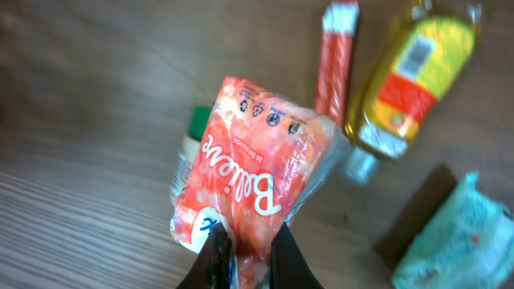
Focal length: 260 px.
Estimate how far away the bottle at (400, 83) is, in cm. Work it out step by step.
True size ~ 5.6 cm
Endpoints: (374, 69), (436, 102)
Apparent size = sqrt((436 - 374)**2 + (102 - 69)**2) = 70 px
Depth = focal length * true size / apparent size = 260 * 5.6 / 70 = 20.8 cm
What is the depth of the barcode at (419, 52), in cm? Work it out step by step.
True size ~ 3.3 cm
Endpoints: (405, 76), (428, 38)
Apparent size = sqrt((428 - 405)**2 + (76 - 38)**2) = 44 px
Depth = focal length * true size / apparent size = 260 * 3.3 / 44 = 19.5 cm
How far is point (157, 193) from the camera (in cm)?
26.4
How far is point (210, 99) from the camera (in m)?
0.253
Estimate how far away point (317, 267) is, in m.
0.263
